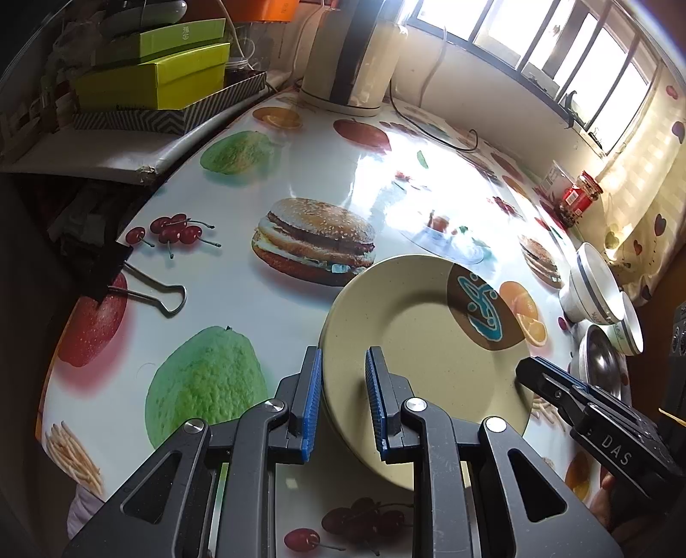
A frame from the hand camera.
depth of point column 547, row 363 (centimeters): 12.7
depth margin point column 511, row 280 over point column 300, row 402 (centimeters): 15.9
distance camera to point column 397, row 406 (centimeters): 7.7
viewer distance to point column 230, row 311 (centimeters): 15.2
more distant: point column 498, row 421 or point column 217, row 105: point column 217, row 105
